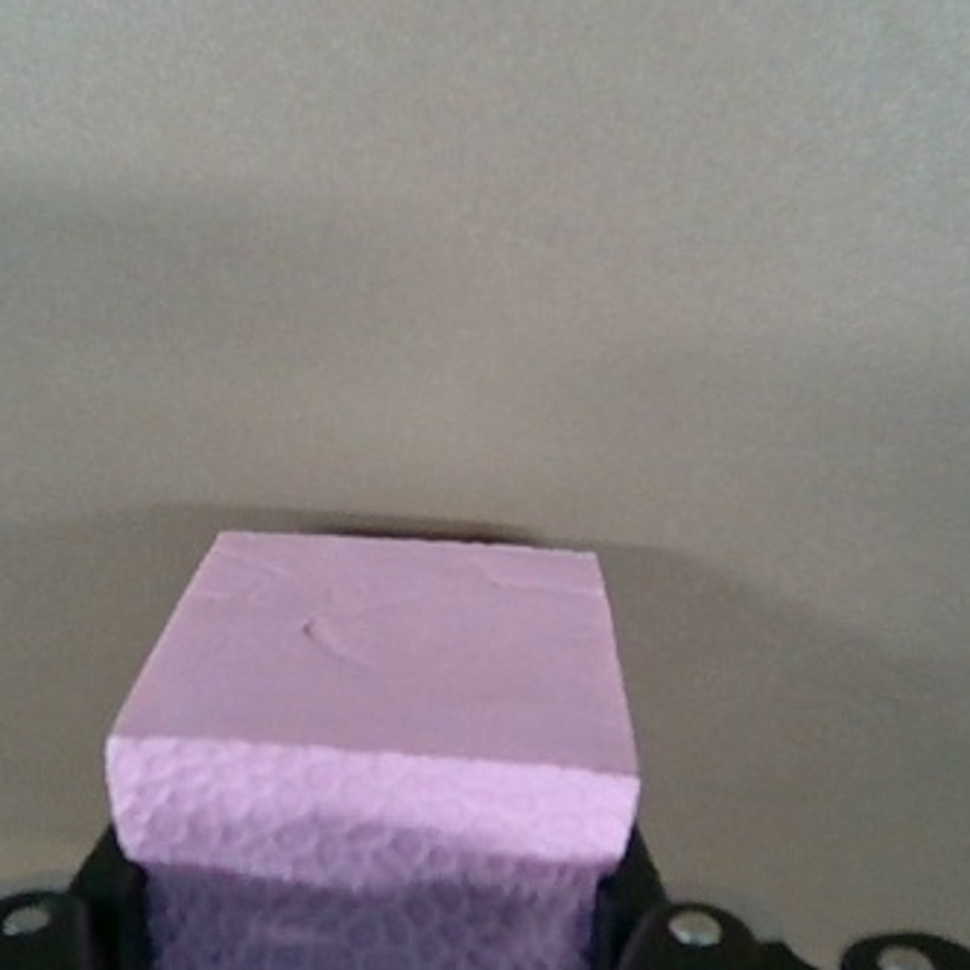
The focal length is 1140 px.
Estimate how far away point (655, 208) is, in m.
0.185
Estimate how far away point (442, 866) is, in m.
0.126
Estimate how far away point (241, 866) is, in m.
0.126
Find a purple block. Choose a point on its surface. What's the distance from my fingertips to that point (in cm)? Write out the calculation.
Where the fingertips would meet: pixel (382, 858), depth ~ 16.4 cm
Purple block: pixel (375, 769), depth ~ 12.1 cm
Ahead = object depth - fingertip depth = 12.1 - 16.4 = -4.3 cm
Right of the fingertips ~ 0.2 cm
Down from the fingertips ~ -2.6 cm
Straight-line distance = sqrt(ahead**2 + right**2 + down**2) = sqrt((-4.3)**2 + 0.2**2 + (-2.6)**2) = 5.0 cm
